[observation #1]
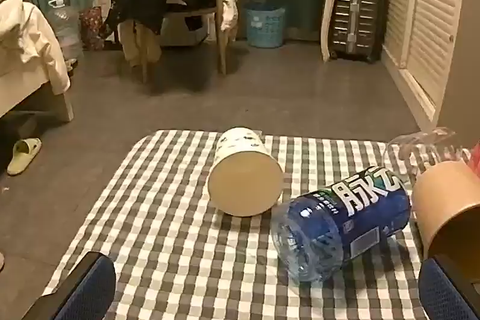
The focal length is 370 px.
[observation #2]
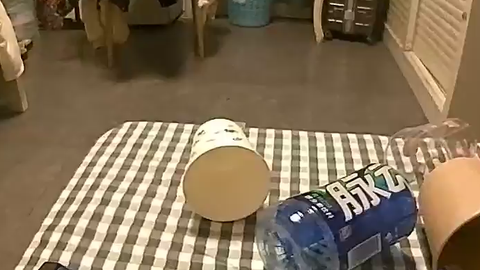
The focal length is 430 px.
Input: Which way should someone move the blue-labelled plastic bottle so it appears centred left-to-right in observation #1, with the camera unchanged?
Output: left
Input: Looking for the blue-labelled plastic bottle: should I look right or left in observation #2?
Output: right
